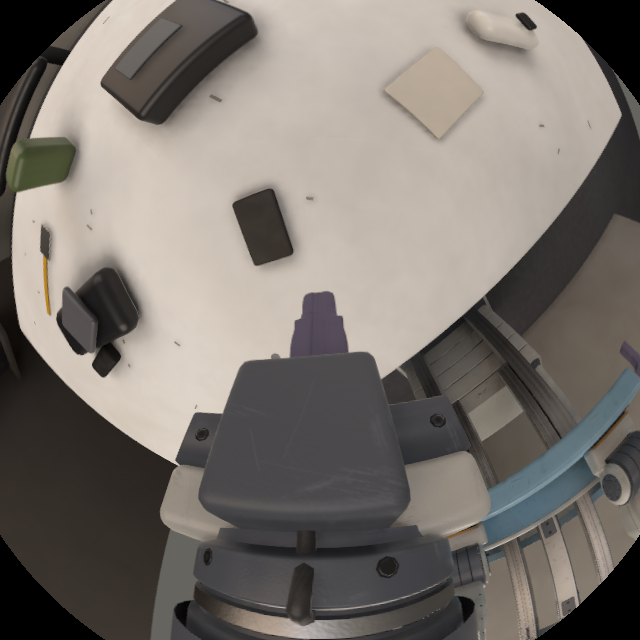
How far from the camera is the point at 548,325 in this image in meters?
1.083

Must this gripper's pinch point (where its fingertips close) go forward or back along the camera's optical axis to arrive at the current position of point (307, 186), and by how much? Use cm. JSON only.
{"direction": "forward", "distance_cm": 6.7}

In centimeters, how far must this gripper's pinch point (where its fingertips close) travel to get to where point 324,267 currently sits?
12.9

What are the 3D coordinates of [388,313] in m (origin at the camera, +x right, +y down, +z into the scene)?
(0.097, -0.009, 0.319)

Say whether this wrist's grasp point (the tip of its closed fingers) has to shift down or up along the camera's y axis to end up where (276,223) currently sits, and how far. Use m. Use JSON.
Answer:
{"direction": "up", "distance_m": 0.096}

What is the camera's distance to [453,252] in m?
0.272

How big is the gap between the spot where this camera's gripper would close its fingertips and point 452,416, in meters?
0.127

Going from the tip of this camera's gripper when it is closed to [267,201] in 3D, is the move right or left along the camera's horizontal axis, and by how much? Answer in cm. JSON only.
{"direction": "left", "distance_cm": 5.8}

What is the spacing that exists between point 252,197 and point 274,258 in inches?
3.05

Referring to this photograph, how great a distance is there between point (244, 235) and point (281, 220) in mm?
47

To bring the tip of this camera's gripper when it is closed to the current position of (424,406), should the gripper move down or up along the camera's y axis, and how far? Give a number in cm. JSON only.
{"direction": "down", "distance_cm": 3.7}

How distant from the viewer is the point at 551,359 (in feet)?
3.146

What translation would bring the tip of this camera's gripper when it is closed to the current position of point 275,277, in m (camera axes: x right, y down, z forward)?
(-0.057, -0.042, 0.124)

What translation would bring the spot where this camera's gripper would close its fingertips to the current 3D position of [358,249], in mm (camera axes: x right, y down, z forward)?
(48, -74, 106)

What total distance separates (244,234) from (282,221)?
0.047m

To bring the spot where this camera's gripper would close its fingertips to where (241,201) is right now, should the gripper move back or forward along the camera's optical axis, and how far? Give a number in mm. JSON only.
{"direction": "forward", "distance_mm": 62}

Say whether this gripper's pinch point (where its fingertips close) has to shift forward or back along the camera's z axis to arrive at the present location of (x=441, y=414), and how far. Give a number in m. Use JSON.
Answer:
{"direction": "back", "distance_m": 0.113}

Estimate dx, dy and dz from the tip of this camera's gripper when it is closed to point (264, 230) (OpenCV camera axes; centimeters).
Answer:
(-6.3, -9.0, 8.0)

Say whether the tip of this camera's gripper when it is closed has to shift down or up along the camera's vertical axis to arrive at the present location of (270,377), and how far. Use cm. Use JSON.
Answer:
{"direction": "down", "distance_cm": 2.4}

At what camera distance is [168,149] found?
19.6cm
